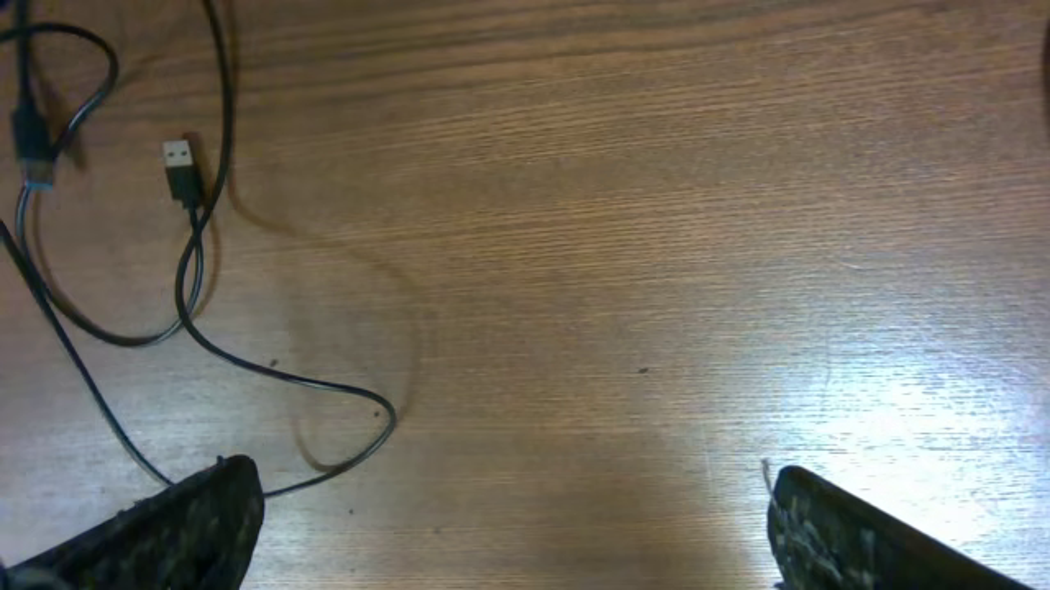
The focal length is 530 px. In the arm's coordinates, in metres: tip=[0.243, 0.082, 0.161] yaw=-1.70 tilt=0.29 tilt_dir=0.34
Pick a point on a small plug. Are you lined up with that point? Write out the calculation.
Small plug: at (181, 166)
Where the gripper would land: (568, 304)
Gap right in the image ≈ -0.204 m
Gap up in the image ≈ 0.068 m
Image right, in the arm's axes = (cos(yaw), sin(yaw)) = (cos(-1.70), sin(-1.70)) = (-0.129, -0.992)
Image up, in the arm's axes = (-sin(yaw), cos(yaw)) = (0.992, -0.129)
Move = gap right × image right + gap up × image up = -0.204 × (-0.129, -0.992) + 0.068 × (0.992, -0.129) = (0.094, 0.194) m
Goal = tip + move = (0.243, 0.082) + (0.094, 0.194) = (0.337, 0.276) m
Length of the move = √(0.094² + 0.194²) = 0.216 m
Lined up (within 0.02 m)? 0.216 ≥ 0.02, so no
